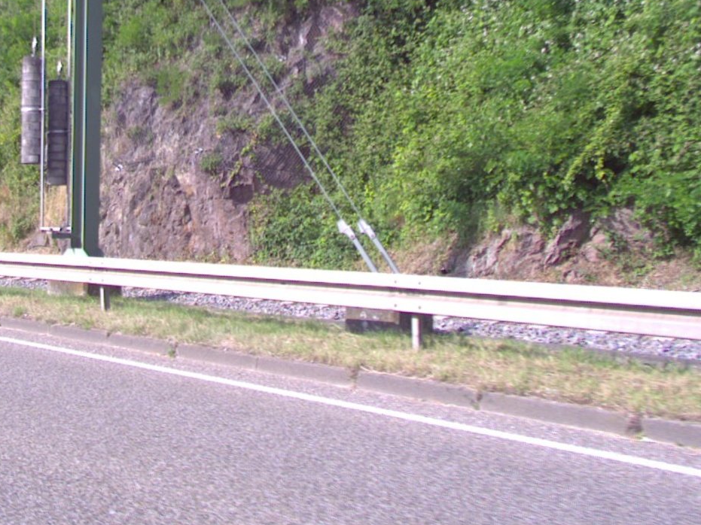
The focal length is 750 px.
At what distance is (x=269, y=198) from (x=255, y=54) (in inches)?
151

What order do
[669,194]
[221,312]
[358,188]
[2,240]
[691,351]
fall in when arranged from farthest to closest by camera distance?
1. [2,240]
2. [358,188]
3. [669,194]
4. [221,312]
5. [691,351]

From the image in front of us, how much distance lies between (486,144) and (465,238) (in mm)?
1791

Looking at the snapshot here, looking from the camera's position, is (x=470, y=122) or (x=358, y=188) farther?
(x=358, y=188)

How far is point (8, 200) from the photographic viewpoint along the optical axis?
2249 centimetres

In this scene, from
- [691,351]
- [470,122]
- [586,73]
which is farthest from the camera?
[470,122]

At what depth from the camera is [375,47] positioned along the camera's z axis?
725 inches

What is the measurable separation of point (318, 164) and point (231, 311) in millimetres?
9211

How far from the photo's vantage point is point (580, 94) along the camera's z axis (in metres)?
14.0

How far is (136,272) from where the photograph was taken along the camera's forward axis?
821 centimetres

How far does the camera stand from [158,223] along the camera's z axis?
62.3ft

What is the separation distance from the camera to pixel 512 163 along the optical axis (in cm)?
1363

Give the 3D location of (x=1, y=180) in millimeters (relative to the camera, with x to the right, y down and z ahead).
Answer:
(-11597, -2610, 23350)

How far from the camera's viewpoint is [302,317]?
31.8 feet

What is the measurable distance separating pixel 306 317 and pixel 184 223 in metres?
10.2

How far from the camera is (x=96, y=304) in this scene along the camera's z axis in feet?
28.8

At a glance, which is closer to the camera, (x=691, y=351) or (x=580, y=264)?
(x=691, y=351)

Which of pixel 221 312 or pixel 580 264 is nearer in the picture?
pixel 221 312

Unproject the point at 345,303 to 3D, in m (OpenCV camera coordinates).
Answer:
(-0.06, 0.35, 6.84)

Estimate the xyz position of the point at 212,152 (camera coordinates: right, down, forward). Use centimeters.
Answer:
(-344, -267, 1849)

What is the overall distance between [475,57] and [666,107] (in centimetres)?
484

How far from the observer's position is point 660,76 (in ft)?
44.3

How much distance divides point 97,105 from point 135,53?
38.3 feet
